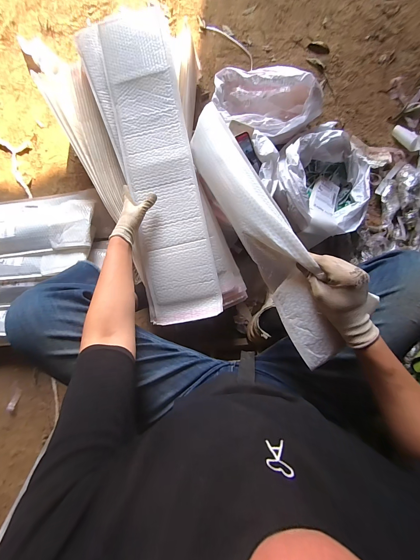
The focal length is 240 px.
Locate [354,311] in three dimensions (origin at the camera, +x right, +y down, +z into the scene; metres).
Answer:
(0.205, 0.039, 0.363)

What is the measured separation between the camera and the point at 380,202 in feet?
2.646

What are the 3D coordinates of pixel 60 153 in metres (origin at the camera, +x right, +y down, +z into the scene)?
(-0.568, -0.488, 0.846)

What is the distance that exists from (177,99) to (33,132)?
25.49 inches

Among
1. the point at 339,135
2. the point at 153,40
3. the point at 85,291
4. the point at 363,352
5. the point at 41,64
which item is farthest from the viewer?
the point at 41,64

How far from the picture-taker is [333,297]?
369mm

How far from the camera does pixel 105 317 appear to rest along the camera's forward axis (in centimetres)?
41.2

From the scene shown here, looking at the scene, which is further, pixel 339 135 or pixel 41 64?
pixel 41 64

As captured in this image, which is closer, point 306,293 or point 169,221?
point 306,293

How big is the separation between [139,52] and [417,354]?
1024mm

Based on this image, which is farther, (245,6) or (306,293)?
(245,6)

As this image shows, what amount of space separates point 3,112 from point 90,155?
544mm

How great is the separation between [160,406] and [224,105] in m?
0.837

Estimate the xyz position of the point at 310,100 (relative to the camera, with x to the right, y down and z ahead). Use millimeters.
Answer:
(274, -496, 616)

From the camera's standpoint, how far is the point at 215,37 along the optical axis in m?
0.782

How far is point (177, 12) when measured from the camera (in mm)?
778

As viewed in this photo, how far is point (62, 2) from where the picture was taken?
2.528ft

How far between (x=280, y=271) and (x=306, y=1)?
3.461 ft

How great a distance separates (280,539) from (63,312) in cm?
42.3

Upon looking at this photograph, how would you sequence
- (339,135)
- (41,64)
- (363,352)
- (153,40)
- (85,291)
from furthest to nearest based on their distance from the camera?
(41,64) → (339,135) → (153,40) → (85,291) → (363,352)

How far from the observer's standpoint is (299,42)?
77.6 centimetres

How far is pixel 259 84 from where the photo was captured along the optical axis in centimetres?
66.8

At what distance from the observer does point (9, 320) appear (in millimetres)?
401
